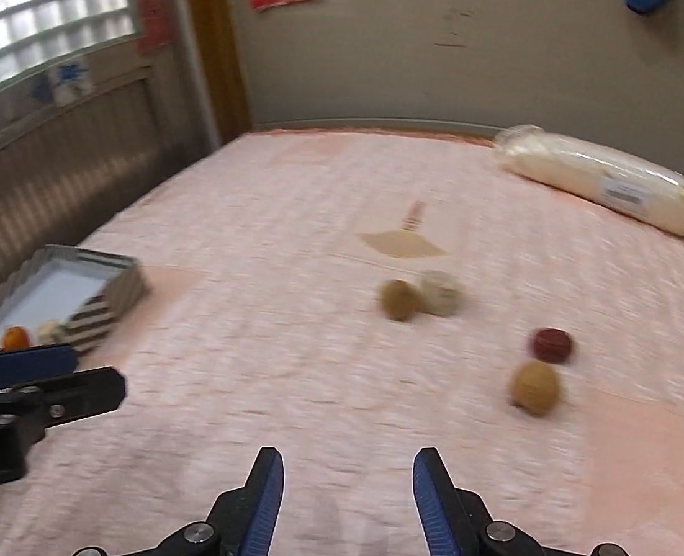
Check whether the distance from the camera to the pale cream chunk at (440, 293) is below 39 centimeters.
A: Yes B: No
A
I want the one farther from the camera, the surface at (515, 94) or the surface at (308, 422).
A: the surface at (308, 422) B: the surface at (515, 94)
B
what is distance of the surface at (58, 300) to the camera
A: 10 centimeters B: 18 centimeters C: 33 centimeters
C
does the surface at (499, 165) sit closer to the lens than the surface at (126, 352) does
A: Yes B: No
B
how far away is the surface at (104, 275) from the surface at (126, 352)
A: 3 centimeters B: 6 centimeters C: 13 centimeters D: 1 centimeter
C
